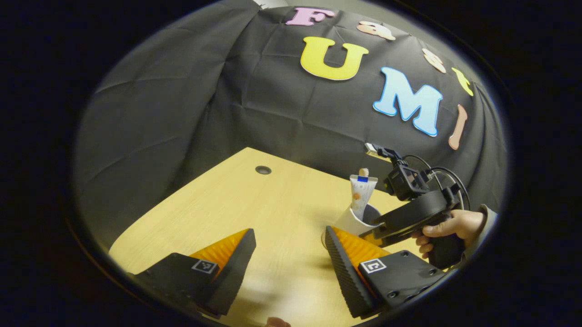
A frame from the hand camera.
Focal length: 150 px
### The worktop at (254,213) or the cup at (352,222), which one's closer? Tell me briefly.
I'd say the cup.

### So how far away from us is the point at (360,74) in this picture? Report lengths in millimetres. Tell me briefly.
575 mm or so.

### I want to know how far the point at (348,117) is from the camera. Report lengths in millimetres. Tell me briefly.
Roughly 669 mm.

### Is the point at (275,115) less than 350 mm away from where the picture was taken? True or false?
False

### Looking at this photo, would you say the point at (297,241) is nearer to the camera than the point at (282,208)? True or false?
True

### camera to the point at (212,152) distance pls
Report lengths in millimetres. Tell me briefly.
It's about 959 mm away.

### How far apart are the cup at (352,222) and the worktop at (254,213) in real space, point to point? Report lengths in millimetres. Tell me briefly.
226 mm or so.

